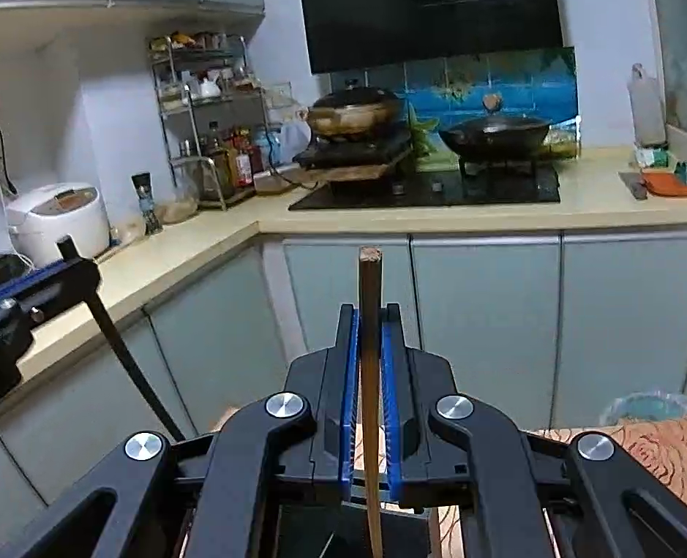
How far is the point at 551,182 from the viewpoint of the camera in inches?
43.61

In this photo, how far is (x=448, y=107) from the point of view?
1408 mm

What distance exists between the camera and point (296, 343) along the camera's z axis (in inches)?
54.51

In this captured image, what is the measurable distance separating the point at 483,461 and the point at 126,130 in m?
1.43

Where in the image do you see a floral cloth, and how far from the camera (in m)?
(666, 455), 0.394 m

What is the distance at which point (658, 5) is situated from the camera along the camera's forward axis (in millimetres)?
932

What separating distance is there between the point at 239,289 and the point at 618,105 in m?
1.30

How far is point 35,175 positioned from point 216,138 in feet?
2.12

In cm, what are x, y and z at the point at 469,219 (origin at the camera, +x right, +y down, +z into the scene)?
(28.6, -13.3, 99.3)

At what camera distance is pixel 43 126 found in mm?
1171

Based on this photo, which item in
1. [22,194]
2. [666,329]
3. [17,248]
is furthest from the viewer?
[22,194]

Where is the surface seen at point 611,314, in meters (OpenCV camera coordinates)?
(0.637, 0.105, 0.948)

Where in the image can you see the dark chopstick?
(132,367)

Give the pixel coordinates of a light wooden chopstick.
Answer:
(372, 425)

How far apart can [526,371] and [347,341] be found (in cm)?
113.1

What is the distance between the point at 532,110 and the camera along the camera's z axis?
51.25 inches

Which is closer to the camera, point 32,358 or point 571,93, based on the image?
point 32,358

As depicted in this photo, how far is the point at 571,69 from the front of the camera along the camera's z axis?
3.916ft

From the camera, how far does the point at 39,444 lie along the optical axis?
0.65 meters

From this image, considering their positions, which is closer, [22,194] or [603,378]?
[603,378]
